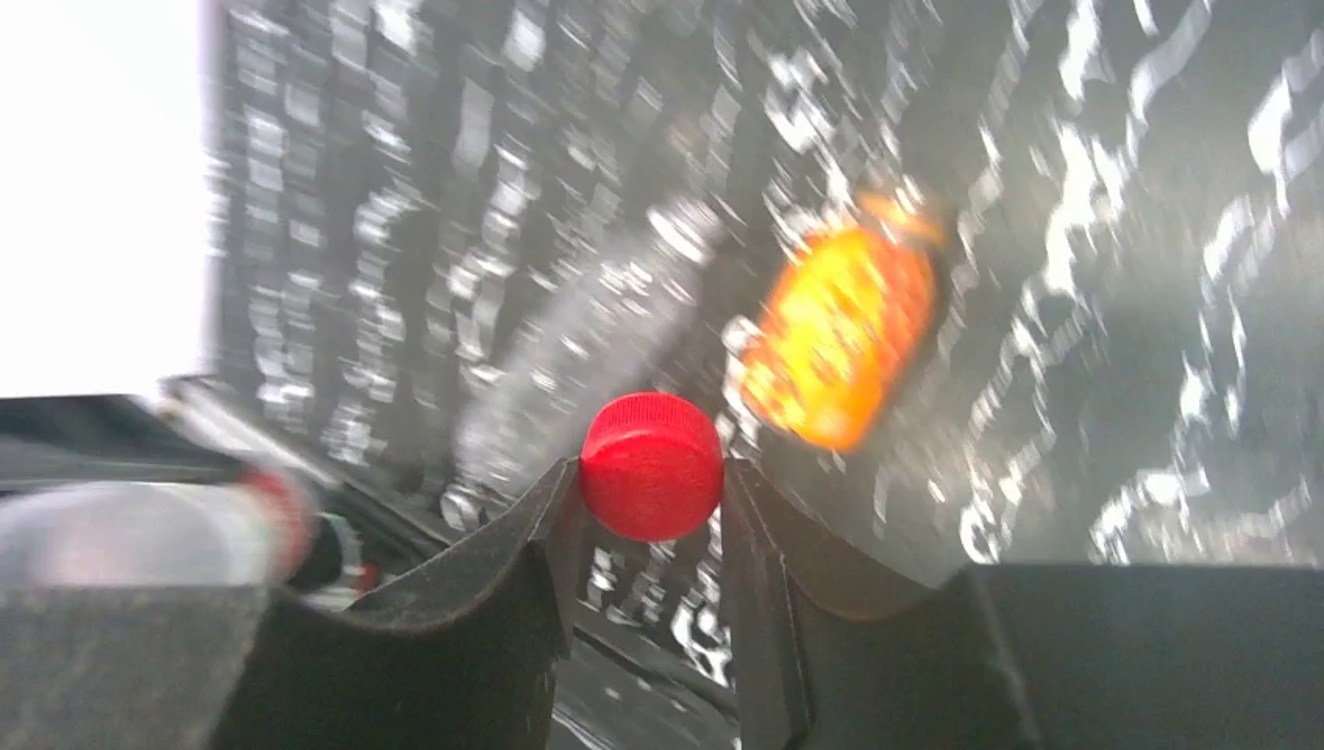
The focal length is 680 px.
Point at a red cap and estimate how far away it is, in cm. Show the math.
Pixel: (650, 460)
Edge pixels: (651, 392), (651, 541)
Span in pixels = 541 - 392 = 149 px
True span: about 3.2 cm
Distance = focal length * true span / span in pixels = 680 * 3.2 / 149 = 14.6 cm
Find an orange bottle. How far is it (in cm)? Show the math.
Pixel: (848, 313)
Edge pixels: (781, 427), (920, 194)
Span in pixels = sqrt((920 - 781)^2 + (427 - 194)^2) = 271 px
True span: about 11.1 cm
Distance = focal length * true span / span in pixels = 680 * 11.1 / 271 = 27.9 cm
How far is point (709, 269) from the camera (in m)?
0.371
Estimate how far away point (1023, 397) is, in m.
0.299
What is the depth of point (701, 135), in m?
0.362
